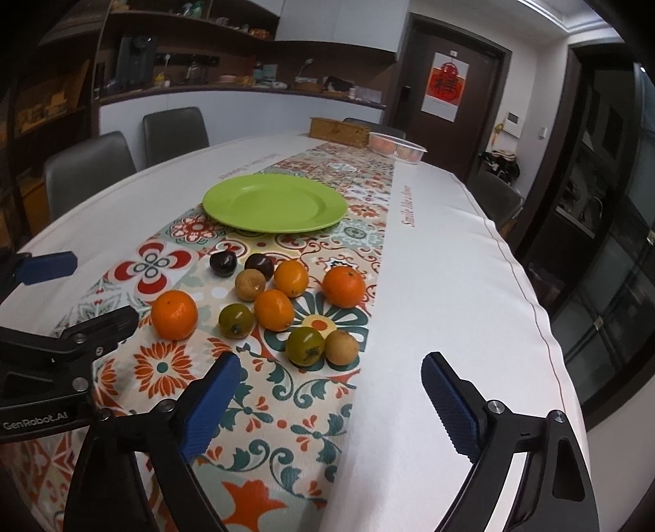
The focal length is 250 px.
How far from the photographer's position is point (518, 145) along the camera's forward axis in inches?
61.05

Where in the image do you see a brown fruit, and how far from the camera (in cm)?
(342, 347), 17.9 cm

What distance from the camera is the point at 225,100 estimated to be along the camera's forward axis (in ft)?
3.79

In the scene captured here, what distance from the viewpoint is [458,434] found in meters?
0.07

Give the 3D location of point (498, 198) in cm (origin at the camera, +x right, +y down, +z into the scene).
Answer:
(51.0, -25.6, 62.1)

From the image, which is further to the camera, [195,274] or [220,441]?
[195,274]

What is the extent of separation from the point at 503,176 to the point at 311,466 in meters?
2.27

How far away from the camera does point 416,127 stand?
1.97m

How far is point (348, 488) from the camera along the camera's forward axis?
0.12 meters

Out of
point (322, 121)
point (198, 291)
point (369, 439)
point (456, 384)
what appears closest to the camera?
point (456, 384)

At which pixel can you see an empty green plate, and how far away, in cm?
[275, 203], 37.5 cm

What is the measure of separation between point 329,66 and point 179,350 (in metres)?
2.44

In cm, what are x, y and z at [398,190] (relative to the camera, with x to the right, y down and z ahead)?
(16.4, -22.3, 57.5)

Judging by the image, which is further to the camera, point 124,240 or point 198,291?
point 124,240

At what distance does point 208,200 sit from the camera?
325 millimetres

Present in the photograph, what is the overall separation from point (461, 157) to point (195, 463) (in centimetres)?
266.4

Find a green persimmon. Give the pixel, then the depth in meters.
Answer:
[305, 346], 0.172 meters

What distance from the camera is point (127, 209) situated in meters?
0.31

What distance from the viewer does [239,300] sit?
0.22m

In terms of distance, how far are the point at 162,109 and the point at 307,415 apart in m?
1.34
